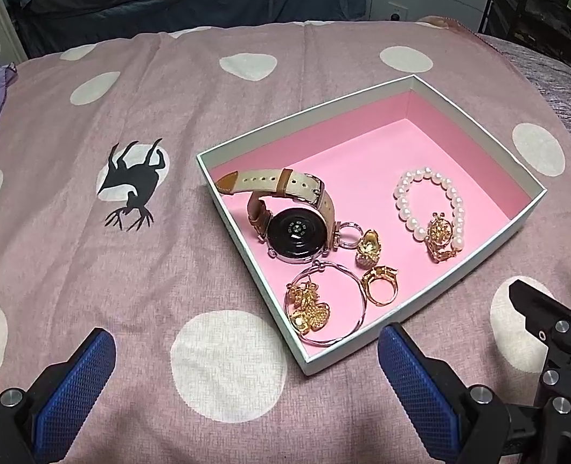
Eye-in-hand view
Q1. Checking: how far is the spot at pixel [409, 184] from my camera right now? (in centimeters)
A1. 24.1 cm

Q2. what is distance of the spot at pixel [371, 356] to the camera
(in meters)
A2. 0.178 m

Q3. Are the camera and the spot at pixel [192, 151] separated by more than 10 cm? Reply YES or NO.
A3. YES

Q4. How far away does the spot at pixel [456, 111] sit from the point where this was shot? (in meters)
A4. 0.224 m

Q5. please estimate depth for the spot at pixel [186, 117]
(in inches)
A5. 11.6 in

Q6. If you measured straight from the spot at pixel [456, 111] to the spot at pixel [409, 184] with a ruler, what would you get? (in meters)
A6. 0.073 m

